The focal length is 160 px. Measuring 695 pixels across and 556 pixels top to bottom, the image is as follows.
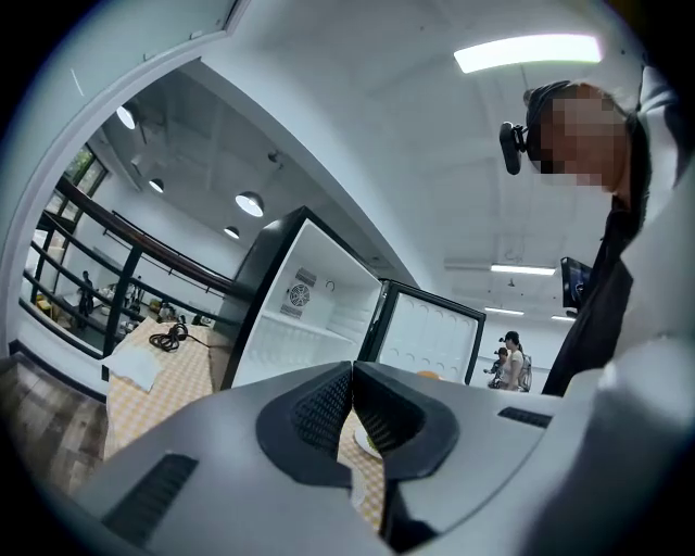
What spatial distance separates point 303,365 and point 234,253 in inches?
212.84

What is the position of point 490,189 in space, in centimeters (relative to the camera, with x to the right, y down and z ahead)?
(235.1, -151.5, 203.0)

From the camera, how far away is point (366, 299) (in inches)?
24.80

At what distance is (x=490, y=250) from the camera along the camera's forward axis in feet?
10.179

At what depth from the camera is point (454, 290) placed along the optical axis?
5138mm

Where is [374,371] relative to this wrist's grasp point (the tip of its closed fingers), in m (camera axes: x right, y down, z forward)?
(0.007, 0.002, -0.019)

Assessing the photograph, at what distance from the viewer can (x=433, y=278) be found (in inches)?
146.23

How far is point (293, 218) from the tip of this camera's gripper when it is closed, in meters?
0.353

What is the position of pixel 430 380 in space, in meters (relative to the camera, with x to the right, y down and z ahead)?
(0.043, 0.053, 0.073)

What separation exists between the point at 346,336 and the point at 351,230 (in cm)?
328.1

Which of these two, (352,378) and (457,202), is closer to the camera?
(352,378)

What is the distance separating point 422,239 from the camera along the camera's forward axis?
3.030 m

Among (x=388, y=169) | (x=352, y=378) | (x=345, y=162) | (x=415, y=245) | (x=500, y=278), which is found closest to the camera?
(x=352, y=378)

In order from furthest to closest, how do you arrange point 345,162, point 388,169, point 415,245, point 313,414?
1. point 415,245
2. point 388,169
3. point 345,162
4. point 313,414

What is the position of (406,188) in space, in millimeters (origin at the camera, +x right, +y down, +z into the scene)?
(929, -1491, 2387)

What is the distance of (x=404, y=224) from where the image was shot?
245.8cm

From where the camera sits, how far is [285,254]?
34.2 cm

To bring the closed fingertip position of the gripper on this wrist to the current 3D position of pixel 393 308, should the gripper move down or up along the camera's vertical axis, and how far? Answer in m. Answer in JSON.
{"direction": "down", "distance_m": 0.050}

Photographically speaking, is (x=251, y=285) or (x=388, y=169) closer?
(x=251, y=285)

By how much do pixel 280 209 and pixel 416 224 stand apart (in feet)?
9.740

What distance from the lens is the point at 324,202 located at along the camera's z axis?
10.078 feet

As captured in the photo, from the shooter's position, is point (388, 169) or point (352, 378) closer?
point (352, 378)

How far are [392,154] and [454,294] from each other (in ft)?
16.801

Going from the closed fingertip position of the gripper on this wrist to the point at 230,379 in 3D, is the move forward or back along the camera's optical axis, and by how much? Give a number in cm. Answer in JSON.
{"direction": "forward", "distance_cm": 15.1}

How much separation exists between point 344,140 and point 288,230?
177.9 cm

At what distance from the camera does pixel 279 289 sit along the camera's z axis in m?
0.545

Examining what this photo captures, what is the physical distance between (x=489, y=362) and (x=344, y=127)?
294.55 inches
